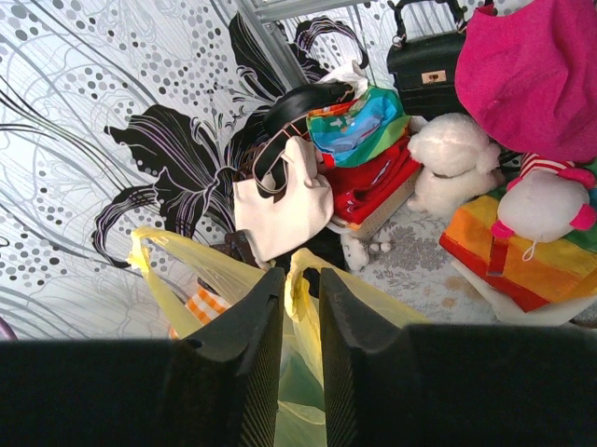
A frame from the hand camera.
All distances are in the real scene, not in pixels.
Compute the norm of the vector from the spot at (221, 113) to the spot at (545, 415). Roughly is fine.

88 centimeters

How far back from the lens is the spot at (545, 415)? Roughly is fine.

3 centimeters

From the camera's point of view, which is nearer: the spot at (221, 113) or the spot at (102, 90)?

The spot at (102, 90)

Using depth, how far is the spot at (201, 205) from the spot at (77, 23)? Roughly is fine.

42 centimeters

What is the Euclidean distance between the spot at (241, 415) and the spot at (102, 90)? Roughly is fine.

75 centimeters

How far from the camera would you say the spot at (24, 79) is? Roughly is fine.

58 centimeters

Which is farther away in this picture, the spot at (241, 415) or the spot at (201, 205)?

The spot at (201, 205)

depth of the spot at (77, 23)
Roughly is fine.

60 centimeters

